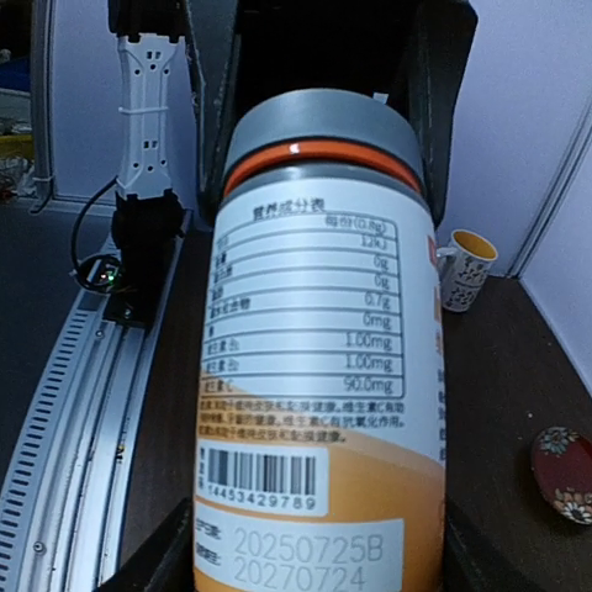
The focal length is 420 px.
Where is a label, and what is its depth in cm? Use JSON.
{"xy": [322, 370], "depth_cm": 6.6}
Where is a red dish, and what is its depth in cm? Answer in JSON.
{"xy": [572, 475], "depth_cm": 45.7}
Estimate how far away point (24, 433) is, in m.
0.350
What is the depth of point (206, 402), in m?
0.075
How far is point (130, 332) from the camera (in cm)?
49.9
